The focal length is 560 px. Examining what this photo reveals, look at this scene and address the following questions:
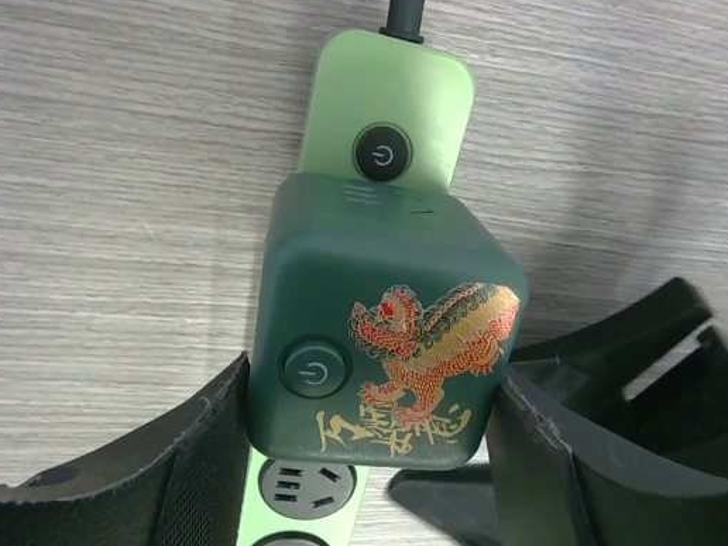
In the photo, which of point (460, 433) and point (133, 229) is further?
point (133, 229)

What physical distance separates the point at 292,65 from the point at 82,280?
11.0 centimetres

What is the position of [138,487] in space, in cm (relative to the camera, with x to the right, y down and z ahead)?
(-2.9, 2.8, 7.1)

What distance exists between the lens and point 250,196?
0.211 m

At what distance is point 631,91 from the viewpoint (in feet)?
0.734

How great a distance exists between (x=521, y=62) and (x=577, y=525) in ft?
0.595

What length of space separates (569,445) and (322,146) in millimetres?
114

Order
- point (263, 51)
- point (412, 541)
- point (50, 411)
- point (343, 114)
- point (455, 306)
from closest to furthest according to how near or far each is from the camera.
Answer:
1. point (455, 306)
2. point (343, 114)
3. point (263, 51)
4. point (50, 411)
5. point (412, 541)

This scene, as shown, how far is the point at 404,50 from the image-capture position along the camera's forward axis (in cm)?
16.0

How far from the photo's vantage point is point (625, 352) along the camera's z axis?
20.8 cm

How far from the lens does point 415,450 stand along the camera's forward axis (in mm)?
127

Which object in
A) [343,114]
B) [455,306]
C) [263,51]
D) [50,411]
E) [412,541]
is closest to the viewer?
[455,306]

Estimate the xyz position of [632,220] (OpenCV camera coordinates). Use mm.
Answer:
(120, -23, 243)

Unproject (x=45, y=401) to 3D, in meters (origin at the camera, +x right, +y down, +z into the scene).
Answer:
(-0.126, 0.051, 0.221)

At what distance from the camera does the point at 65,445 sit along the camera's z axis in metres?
0.228

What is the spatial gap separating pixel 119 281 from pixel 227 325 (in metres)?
0.043

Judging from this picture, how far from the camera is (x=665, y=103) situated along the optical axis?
228 mm

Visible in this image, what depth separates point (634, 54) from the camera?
0.219 metres

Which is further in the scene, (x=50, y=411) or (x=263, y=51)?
(x=50, y=411)

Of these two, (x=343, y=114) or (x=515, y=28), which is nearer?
(x=343, y=114)

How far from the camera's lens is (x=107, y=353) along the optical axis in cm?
21.9

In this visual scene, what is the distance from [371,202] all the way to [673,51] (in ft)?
0.531

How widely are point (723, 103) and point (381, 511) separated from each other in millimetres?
243
